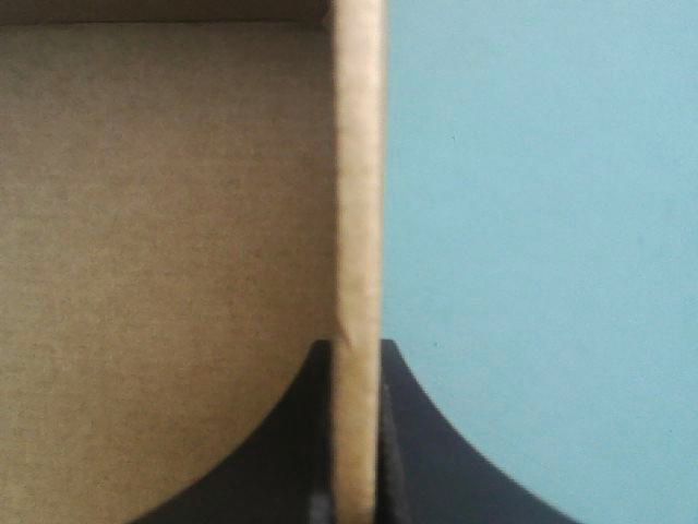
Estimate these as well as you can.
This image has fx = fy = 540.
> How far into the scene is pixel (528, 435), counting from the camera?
Approximately 37.0 centimeters
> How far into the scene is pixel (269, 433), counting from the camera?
Approximately 8.1 centimeters
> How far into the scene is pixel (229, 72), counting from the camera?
Approximately 16.7 centimeters
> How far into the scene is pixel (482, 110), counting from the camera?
Approximately 43.9 centimeters
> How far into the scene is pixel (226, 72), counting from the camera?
Approximately 16.7 centimeters
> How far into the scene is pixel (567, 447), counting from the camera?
Approximately 36.8 centimeters
